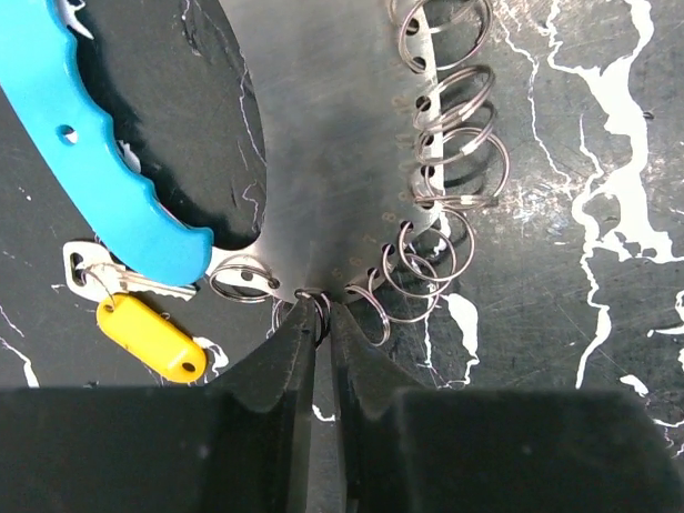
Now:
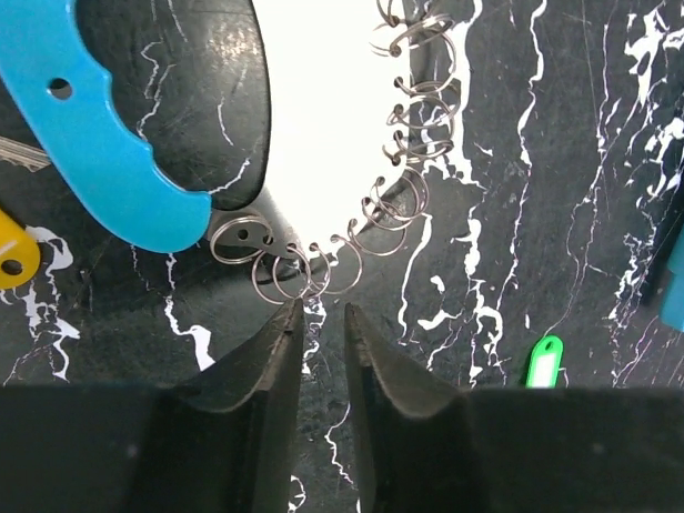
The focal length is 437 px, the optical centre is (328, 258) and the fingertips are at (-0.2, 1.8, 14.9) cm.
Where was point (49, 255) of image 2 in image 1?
[212, 357]
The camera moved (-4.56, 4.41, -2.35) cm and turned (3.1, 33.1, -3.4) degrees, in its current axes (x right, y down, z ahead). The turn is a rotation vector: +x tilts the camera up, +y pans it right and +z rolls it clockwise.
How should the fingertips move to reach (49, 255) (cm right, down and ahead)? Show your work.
Match in image 1: (212, 357)
Lens distortion: small
Without the rotation = (212, 357) rotated by (-3.1, -33.1, 3.4) degrees = (-175, 414)
Parallax in x = -175 - 49 = -224 px
Pixels from centre = -175 - 328 = -503 px
Depth = (focal length × move right - pixels from centre × move ahead) / parallax = (437 × (-4.56) - (-503) × (-2.35)) / (-224) = (-1992.72 - 1182.05) / (-224) = -3174.77 / (-224) = 14.2 cm
Right of the camera = (x - centre x) × depth / focal length = (49 - 328) × 14.2 / 437 = -9.1 cm
Down from the camera = (y - centre y) × depth / focal length = (255 - 258) × 14.2 / 437 = -0.1 cm
Offset = (right, down, depth) - fingertips = (-9.1, -0.1, 14.2) - (-0.2, 1.8, 14.9) = (-8.9, -1.9, -0.7) cm
Would the fingertips close on that exact spot? no
